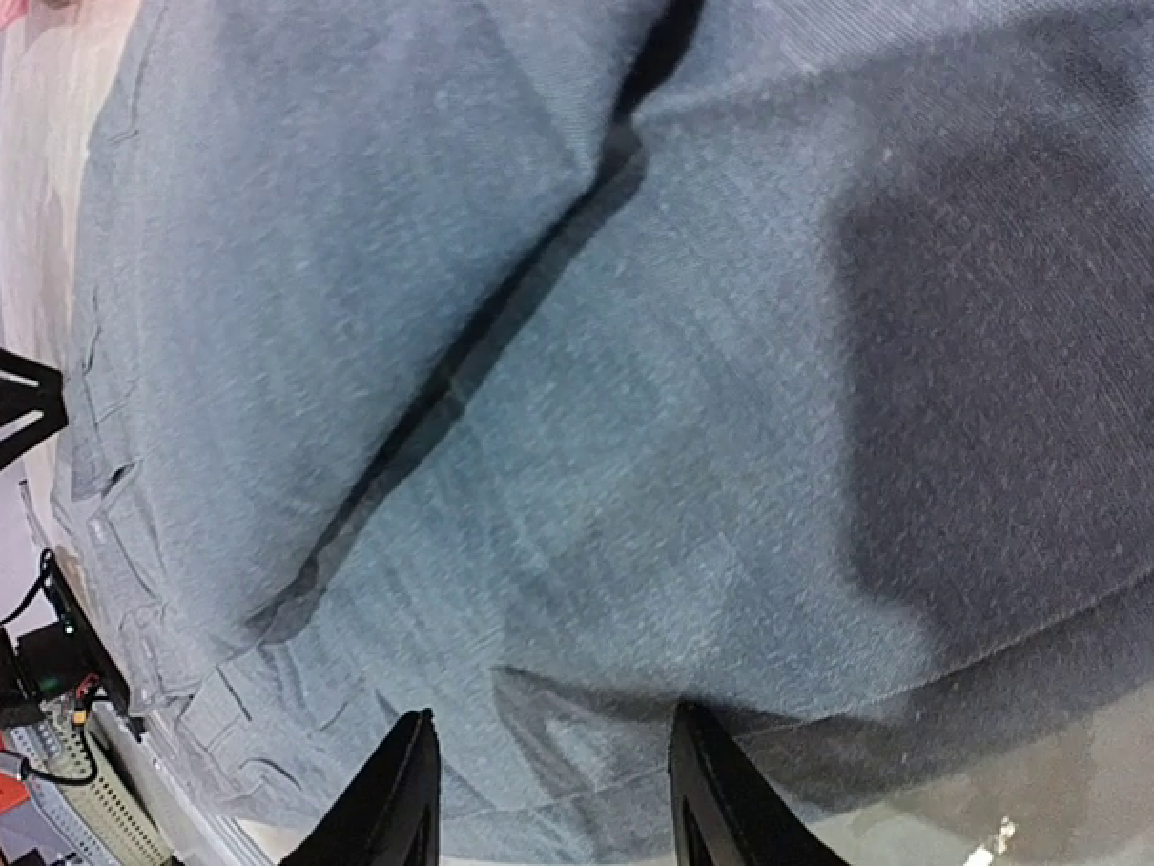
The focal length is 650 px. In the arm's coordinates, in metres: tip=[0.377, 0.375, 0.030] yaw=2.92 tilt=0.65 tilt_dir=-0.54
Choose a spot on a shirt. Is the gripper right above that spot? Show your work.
Shirt: pixel (506, 332)
Where the gripper would land: (605, 692)
Error right in the image: about -0.018 m
Error up in the image: about 0.061 m
Image right, in the arm's axes = (cos(yaw), sin(yaw)) = (cos(2.92), sin(2.92)) = (-0.976, 0.220)
Image up, in the arm's axes = (-sin(yaw), cos(yaw)) = (-0.220, -0.976)
Move = error right * image right + error up * image up = -0.018 * (-0.976, 0.220) + 0.061 * (-0.220, -0.976) = (0.004, -0.063) m
New position = tip + move = (0.377, 0.375) + (0.004, -0.063) = (0.381, 0.312) m
Length of the move = sqrt(0.004^2 + (-0.063)^2) = 0.063 m
Lined up (within 0.02 m)? 0.063 >= 0.02, so no
